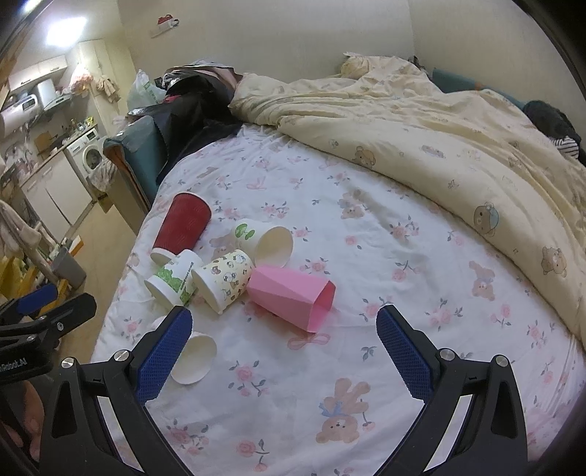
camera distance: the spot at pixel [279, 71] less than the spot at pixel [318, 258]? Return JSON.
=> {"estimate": false}
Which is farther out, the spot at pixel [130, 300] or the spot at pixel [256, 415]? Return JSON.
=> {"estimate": "spot at pixel [130, 300]"}
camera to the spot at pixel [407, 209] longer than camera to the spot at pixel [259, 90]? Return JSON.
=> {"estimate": false}
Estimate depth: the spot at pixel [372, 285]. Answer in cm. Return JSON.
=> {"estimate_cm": 29.3}
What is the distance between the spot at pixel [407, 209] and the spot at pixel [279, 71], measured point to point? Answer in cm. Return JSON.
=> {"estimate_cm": 145.4}
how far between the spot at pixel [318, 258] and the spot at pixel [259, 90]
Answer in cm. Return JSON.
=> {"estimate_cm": 97.1}
